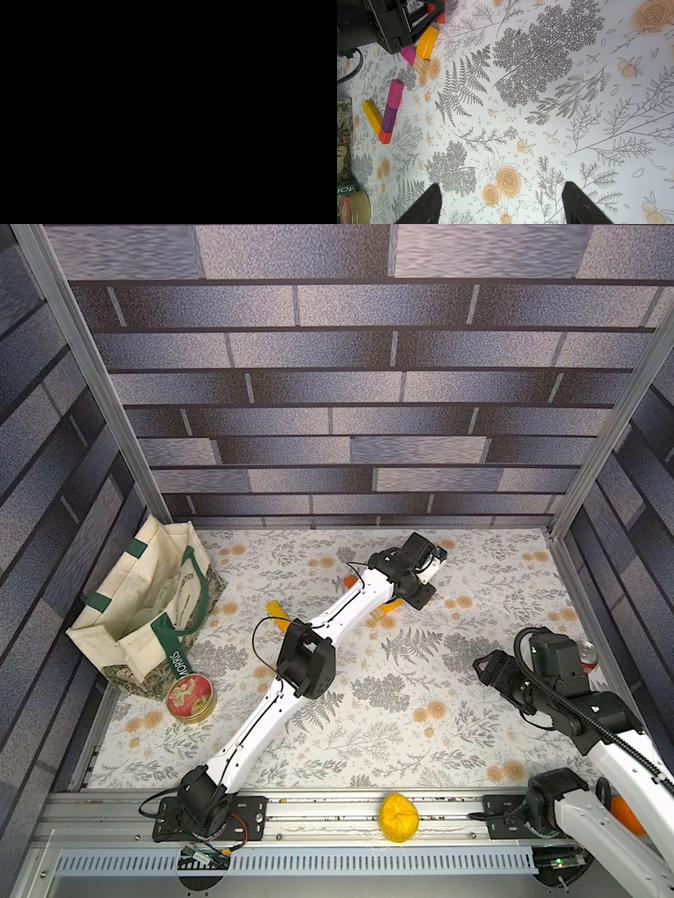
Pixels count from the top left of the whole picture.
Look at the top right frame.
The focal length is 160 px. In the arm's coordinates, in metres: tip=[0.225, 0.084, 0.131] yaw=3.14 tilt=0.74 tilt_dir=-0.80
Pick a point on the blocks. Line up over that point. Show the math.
Blocks: pixel (396, 94)
Spot straight below the gripper: (556, 147)
Error right in the picture ≈ -0.359 m
Error up in the picture ≈ 0.070 m
Picture right, in the arm's axes = (cos(yaw), sin(yaw)) = (cos(3.14), sin(3.14)) = (-1.000, 0.002)
Picture up, in the arm's axes = (-sin(yaw), cos(yaw)) = (-0.002, -1.000)
Move = error right × picture right + error up × picture up = -0.359 × (-1.000, 0.002) + 0.070 × (-0.002, -1.000) = (0.359, -0.071) m
Target = tip + move = (0.225, 0.084) + (0.359, -0.071) = (0.584, 0.013) m
Distance to move = √(0.359² + (-0.071)²) = 0.366 m
Lined up already (within 0.02 m)? 0.366 ≥ 0.02, so no
